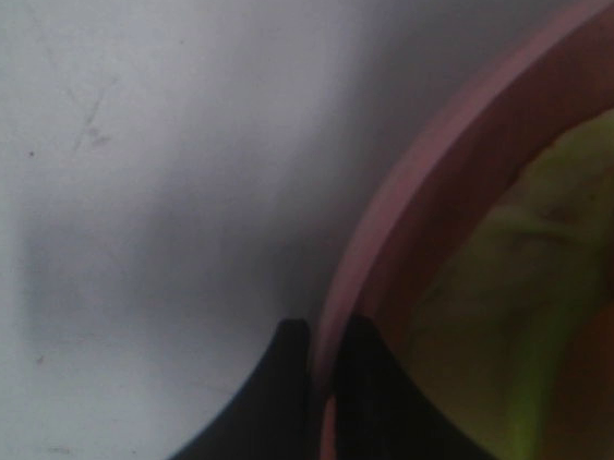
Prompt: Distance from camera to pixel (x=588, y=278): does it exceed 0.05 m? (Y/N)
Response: Y.

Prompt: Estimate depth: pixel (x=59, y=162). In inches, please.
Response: About 4.5 in.

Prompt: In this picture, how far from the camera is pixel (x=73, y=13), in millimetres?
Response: About 106 mm.

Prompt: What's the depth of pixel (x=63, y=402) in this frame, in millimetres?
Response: About 133 mm.

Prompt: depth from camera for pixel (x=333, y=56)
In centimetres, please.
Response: About 11.3 cm.

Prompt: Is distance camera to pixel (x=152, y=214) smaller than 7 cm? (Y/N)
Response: N.

